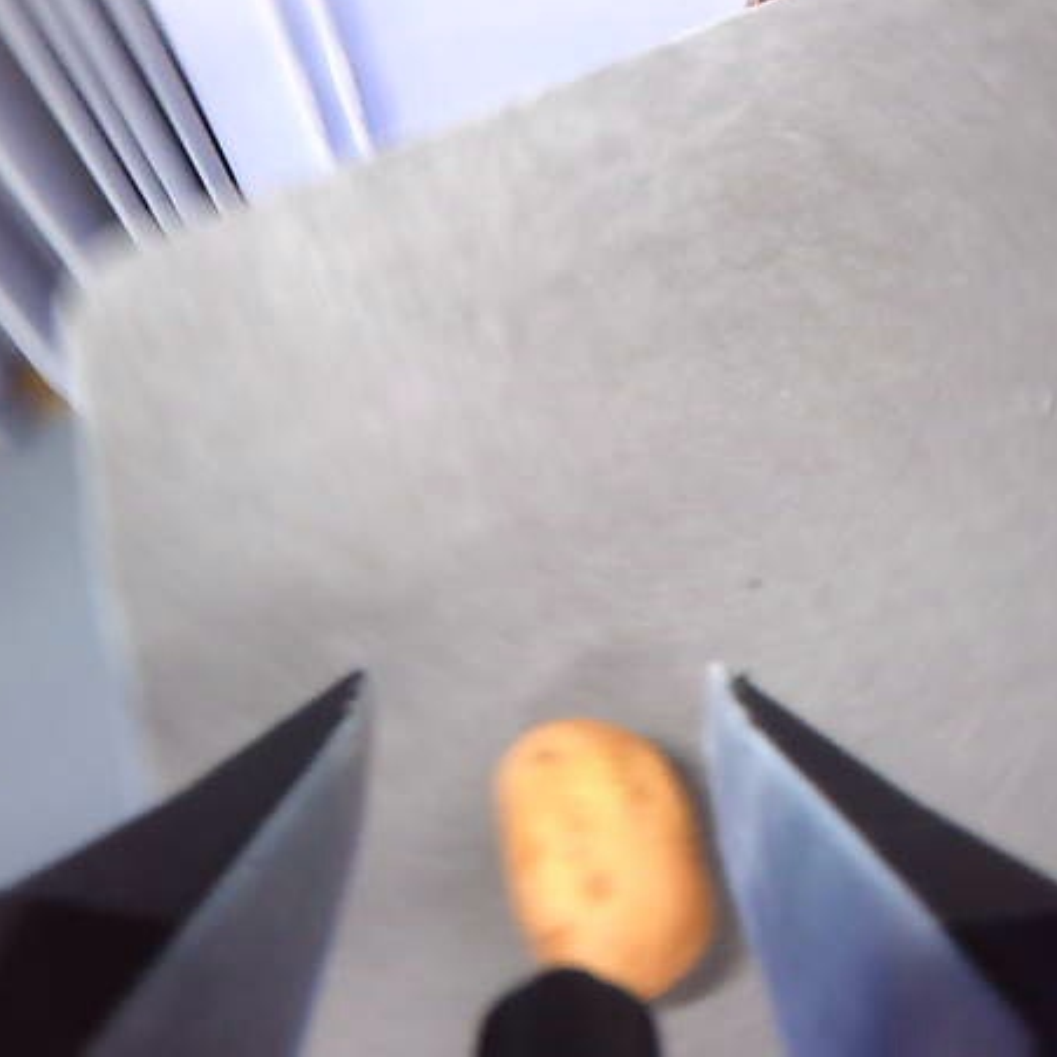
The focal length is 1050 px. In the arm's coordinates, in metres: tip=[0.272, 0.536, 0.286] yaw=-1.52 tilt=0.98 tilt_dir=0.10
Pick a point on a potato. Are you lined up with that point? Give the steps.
Potato: at (603, 851)
Where the gripper would land, going straight down: (605, 1030)
Error right in the picture: about 0.002 m
Error up in the picture: about 0.043 m
Picture right, in the arm's axes = (cos(yaw), sin(yaw)) = (cos(-1.52), sin(-1.52)) = (0.051, -0.999)
Picture up, in the arm's axes = (-sin(yaw), cos(yaw)) = (0.999, 0.051)
Move = error right * picture right + error up * picture up = 0.002 * (0.051, -0.999) + 0.043 * (0.999, 0.051) = (0.043, 0.000) m
New position = tip + move = (0.272, 0.536) + (0.043, 0.000) = (0.315, 0.536) m
Distance to move = sqrt(0.043^2 + 0.000^2) = 0.043 m
Lined up (within 0.02 m)? 0.043 >= 0.02, so no
